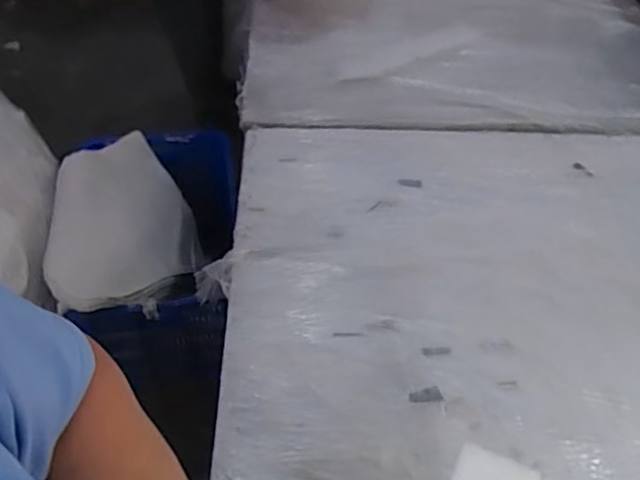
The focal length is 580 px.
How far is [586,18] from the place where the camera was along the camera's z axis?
5.492ft

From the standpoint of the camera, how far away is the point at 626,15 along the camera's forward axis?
1.69 meters

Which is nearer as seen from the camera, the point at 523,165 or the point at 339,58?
the point at 523,165

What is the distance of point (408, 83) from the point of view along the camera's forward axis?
4.687 ft

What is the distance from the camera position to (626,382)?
94.1cm

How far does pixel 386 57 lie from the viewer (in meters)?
1.49

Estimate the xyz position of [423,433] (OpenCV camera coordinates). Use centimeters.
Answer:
(15.4, 28.8, 86.1)

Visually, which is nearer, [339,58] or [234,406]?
[234,406]

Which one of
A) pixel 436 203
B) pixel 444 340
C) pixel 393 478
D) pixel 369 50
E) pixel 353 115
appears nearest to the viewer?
pixel 393 478

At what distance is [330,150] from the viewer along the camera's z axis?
127.8 centimetres

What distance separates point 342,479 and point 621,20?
1.54 meters

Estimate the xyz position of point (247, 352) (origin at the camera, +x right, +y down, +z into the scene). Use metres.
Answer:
(-0.120, 0.185, 0.955)

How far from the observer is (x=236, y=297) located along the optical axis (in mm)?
1022

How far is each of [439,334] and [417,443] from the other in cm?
20.1

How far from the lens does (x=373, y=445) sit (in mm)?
850

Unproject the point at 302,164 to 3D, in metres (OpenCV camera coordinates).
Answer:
(-0.038, -0.163, 1.248)

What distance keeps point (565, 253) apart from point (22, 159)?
1.32 meters

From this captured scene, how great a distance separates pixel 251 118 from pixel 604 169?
79.8 centimetres

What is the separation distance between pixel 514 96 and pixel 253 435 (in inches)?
41.39

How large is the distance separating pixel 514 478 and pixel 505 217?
2.742ft

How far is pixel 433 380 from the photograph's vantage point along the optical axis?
921 mm

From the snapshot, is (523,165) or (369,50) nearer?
(523,165)

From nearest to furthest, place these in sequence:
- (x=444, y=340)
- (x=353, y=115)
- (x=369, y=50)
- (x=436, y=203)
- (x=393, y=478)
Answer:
(x=393, y=478)
(x=444, y=340)
(x=436, y=203)
(x=353, y=115)
(x=369, y=50)
